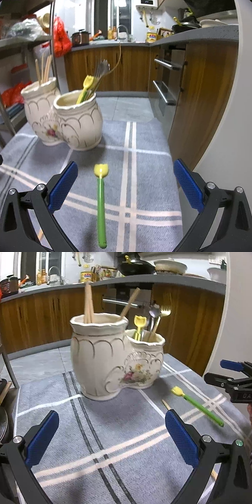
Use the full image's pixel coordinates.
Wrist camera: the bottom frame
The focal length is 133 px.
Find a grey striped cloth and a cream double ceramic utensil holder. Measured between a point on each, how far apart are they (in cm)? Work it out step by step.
Grey striped cloth: pixel (112, 449), depth: about 15.7 cm
Cream double ceramic utensil holder: pixel (112, 359), depth: about 17.8 cm
Gap across the image: about 12.1 cm
Depth gap = 17.8 - 15.7 = 2.1 cm
Straight-line distance = sqrt(gap across the image^2 + depth gap^2) = sqrt(12.1^2 + 2.1^2) = 12.3 cm
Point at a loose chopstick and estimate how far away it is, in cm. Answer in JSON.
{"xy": [166, 404], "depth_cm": 22.4}
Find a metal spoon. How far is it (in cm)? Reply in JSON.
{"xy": [152, 320], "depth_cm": 25.4}
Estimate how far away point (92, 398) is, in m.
0.23
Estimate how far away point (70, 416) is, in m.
0.20
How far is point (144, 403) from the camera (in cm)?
22.9
